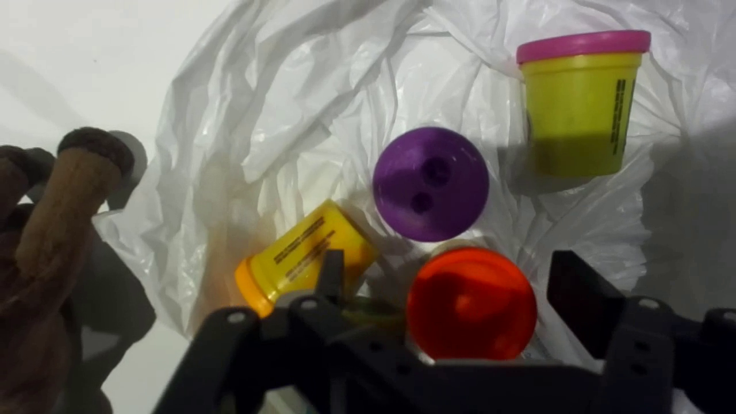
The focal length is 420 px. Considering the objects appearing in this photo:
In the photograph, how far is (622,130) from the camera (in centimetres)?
17.1

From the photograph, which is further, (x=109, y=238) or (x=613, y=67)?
(x=109, y=238)

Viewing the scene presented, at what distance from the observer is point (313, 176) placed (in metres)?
0.218

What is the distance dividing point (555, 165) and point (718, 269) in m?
0.099

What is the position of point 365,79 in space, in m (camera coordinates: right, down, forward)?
(-0.002, -0.063, 0.205)

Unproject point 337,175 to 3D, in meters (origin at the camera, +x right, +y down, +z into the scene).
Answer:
(-0.017, -0.018, 0.217)

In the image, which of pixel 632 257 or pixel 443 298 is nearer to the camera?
pixel 443 298

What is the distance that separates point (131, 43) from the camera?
228 mm

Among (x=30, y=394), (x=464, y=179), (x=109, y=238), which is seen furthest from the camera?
(x=30, y=394)

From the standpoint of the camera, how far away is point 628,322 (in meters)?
0.104

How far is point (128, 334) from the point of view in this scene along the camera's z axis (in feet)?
0.810

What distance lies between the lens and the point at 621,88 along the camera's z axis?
16.4cm

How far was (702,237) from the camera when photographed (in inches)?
7.84

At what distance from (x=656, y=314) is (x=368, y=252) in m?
0.114

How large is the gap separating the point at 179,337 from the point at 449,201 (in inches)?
7.19

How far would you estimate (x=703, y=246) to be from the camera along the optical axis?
20.0 centimetres

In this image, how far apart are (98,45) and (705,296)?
33.7 cm
